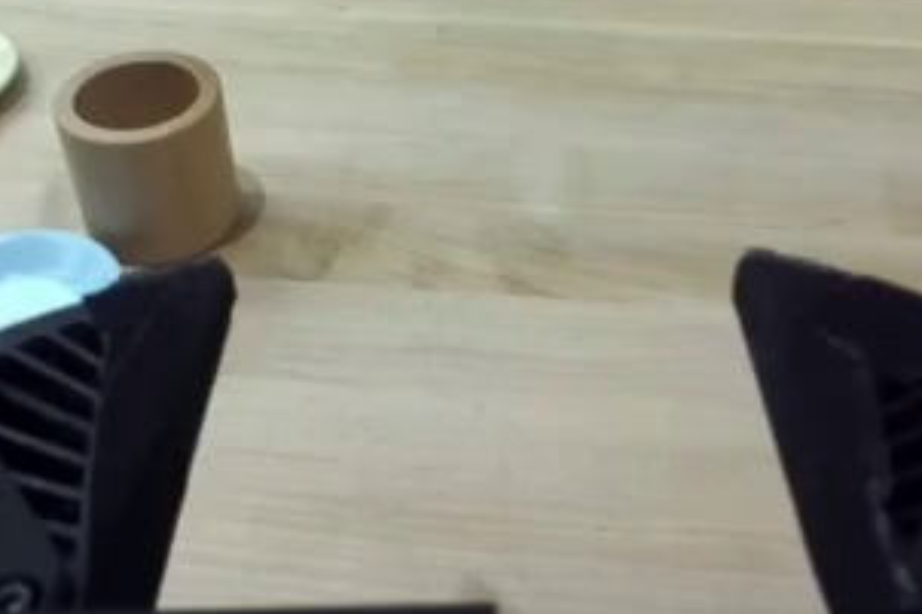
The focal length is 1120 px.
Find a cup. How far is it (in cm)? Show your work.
Location: (148, 157)
Endpoints: (72, 178), (229, 137)
Span in pixels = √((229 - 72)² + (178 - 137)²) = 162 px
Actual span ≈ 5.6 cm
Depth = focal length × actual span / span in pixels = 1120 × 5.6 / 162 = 38.7 cm
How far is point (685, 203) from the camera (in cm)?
44.6
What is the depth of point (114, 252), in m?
0.415
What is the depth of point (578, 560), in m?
0.324
